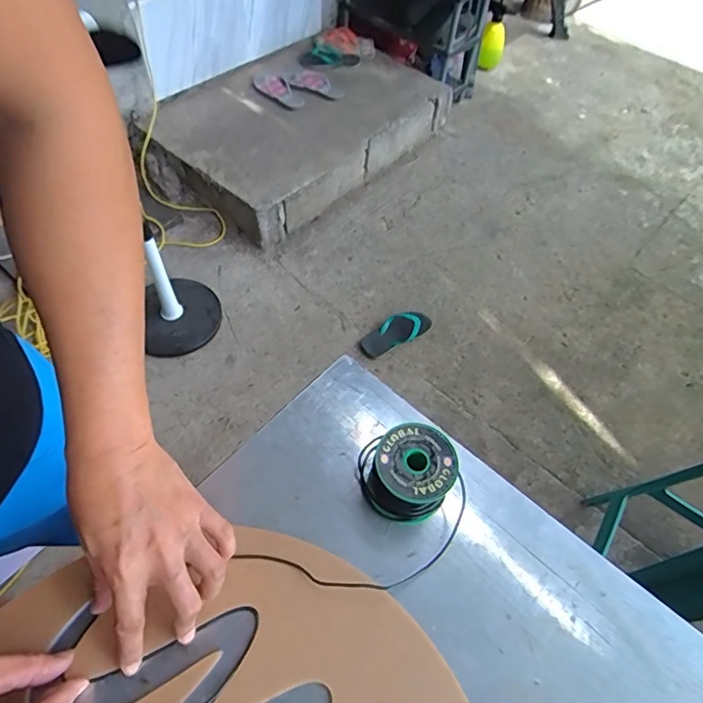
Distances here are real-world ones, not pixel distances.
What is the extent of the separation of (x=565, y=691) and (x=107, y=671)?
356mm

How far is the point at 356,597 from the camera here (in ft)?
1.384

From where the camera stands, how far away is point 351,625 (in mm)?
411

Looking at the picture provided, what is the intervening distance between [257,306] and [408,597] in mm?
1200

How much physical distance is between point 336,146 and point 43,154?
1504 millimetres

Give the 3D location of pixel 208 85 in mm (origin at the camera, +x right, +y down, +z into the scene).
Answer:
(-512, -952, 1824)

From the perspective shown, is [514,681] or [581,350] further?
[581,350]

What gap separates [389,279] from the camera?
5.423 feet

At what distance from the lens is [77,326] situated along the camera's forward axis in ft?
1.114

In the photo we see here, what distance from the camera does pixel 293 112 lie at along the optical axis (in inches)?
69.85

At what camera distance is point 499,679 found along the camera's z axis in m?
0.405

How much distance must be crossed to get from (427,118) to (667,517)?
1.512 m

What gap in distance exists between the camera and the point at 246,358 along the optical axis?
4.693 feet

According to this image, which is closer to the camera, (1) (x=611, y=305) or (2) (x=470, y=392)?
(2) (x=470, y=392)

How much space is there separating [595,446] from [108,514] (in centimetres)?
129.9

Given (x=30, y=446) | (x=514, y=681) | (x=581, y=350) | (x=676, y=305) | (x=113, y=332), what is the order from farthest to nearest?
(x=676, y=305) → (x=581, y=350) → (x=30, y=446) → (x=514, y=681) → (x=113, y=332)

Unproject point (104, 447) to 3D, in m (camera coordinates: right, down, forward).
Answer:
(-0.179, 0.070, 0.369)

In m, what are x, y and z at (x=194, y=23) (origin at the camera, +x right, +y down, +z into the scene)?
(-0.519, -1.085, 1.685)

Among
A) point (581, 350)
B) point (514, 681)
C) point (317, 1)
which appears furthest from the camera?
point (317, 1)

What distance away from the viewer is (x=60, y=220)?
1.027ft

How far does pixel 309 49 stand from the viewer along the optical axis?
1955mm

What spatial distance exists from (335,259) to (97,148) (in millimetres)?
1361

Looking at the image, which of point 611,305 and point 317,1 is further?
point 317,1
